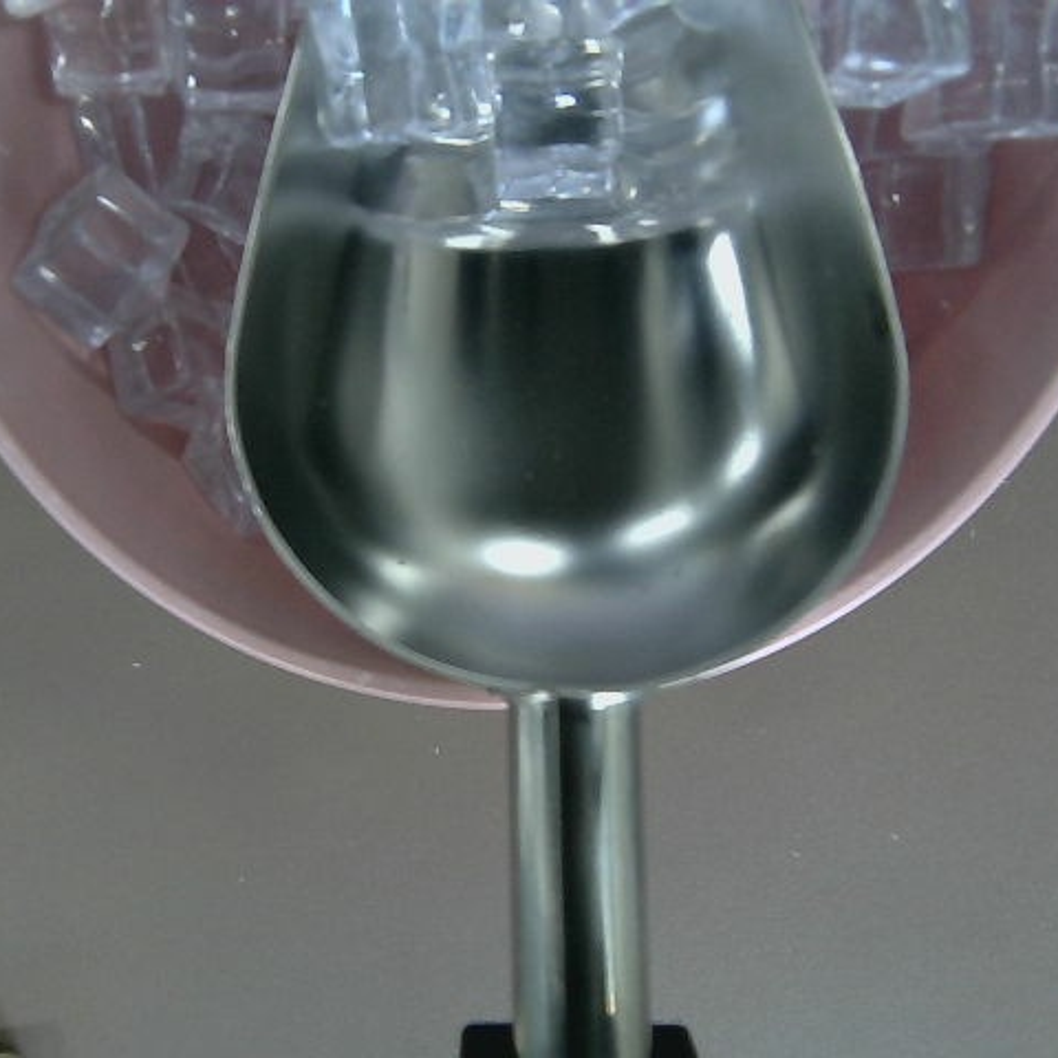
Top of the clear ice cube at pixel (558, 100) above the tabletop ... 98 mm
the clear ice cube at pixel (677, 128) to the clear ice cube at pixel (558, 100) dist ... 19 mm
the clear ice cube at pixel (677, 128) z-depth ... 157 mm
